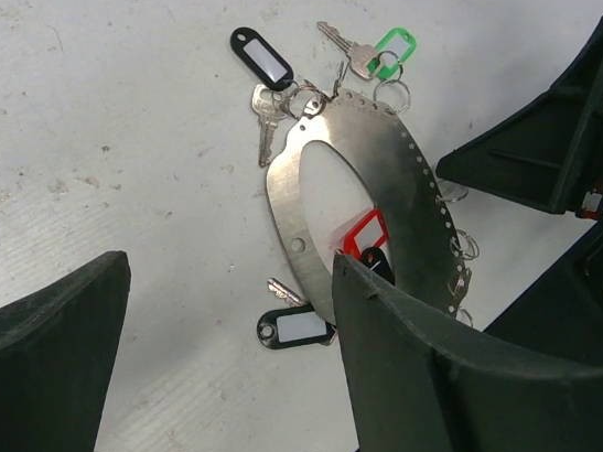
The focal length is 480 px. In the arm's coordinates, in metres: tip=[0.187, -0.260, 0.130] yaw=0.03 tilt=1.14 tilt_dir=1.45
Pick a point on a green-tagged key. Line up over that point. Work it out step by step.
Green-tagged key: at (398, 42)
Spot straight below the gripper: (168, 286)
Gap right in the image ≈ 0.153 m
Gap up in the image ≈ 0.177 m
Image right, in the arm's axes = (cos(yaw), sin(yaw)) = (cos(0.03), sin(0.03)) = (1.000, 0.030)
Image up, in the arm's axes = (-sin(yaw), cos(yaw)) = (-0.030, 1.000)
Move = gap right × image right + gap up × image up = 0.153 × (1.000, 0.030) + 0.177 × (-0.030, 1.000) = (0.148, 0.182) m
Goal = tip + move = (0.187, -0.260) + (0.148, 0.182) = (0.335, -0.078) m
Length of the move = √(0.148² + 0.182²) = 0.235 m
Lined up before moving (within 0.02 m)? 0.235 ≥ 0.02, so no
